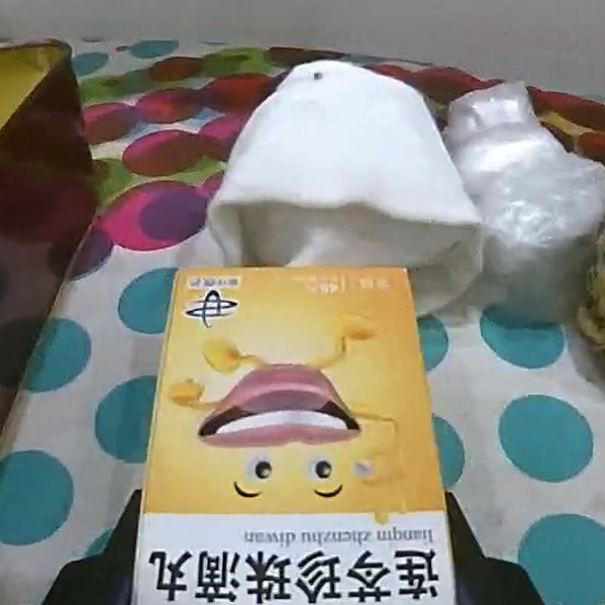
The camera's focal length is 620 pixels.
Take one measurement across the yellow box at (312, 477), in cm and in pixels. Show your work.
Physical size ≈ 5.0 cm
Opposite edges: (145, 477), (439, 477)
Size in the image = 439 − 145 = 294 px
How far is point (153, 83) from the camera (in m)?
0.25
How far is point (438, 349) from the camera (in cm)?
15.8
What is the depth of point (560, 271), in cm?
14.5
